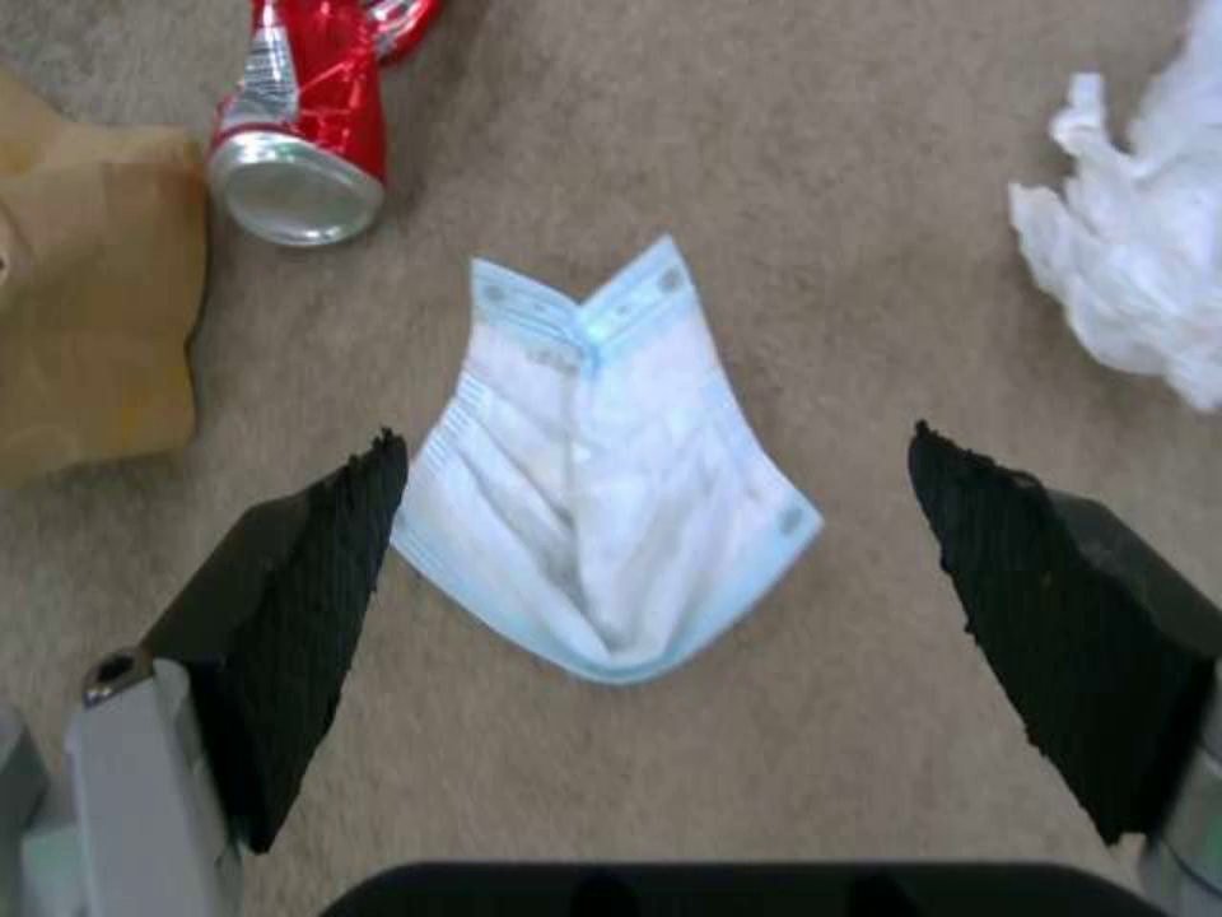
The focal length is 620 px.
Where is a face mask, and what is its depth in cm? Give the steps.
Position in the image: (596, 501)
Edges: (405, 556), (727, 383)
Apparent span = √((727 - 405)² + (556 - 383)²) = 366 px
True span ≈ 11.0 cm
Depth = focal length · true span / apparent span = 620 · 11.0 / 366 = 18.6 cm
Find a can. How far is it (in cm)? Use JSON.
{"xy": [299, 142], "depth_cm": 19.0}
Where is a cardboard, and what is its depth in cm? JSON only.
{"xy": [103, 205], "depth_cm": 18.7}
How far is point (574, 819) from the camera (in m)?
0.198
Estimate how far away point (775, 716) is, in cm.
19.8
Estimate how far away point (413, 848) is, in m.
0.200
